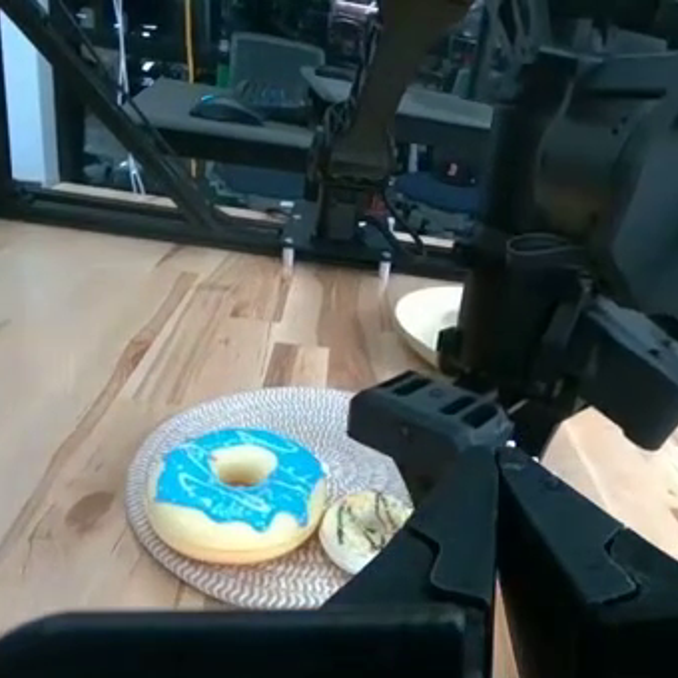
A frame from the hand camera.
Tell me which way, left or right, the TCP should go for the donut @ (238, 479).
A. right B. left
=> B
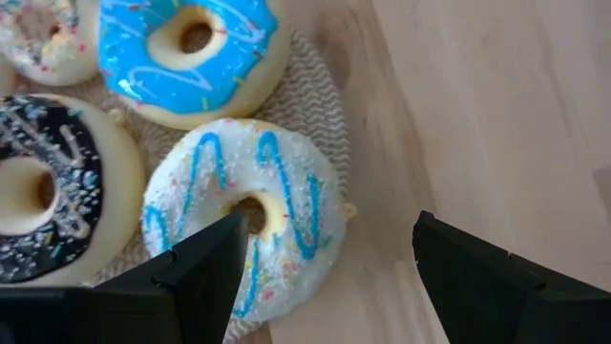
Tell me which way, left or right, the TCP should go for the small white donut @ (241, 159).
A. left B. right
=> A
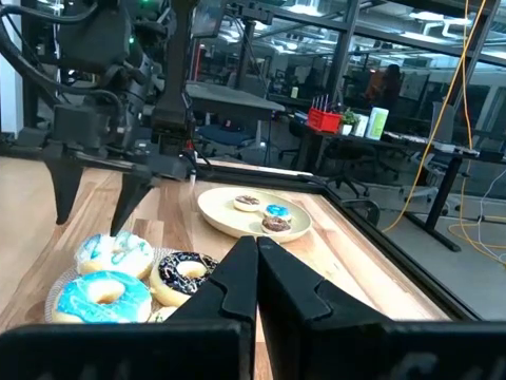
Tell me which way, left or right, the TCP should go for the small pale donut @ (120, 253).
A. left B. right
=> A
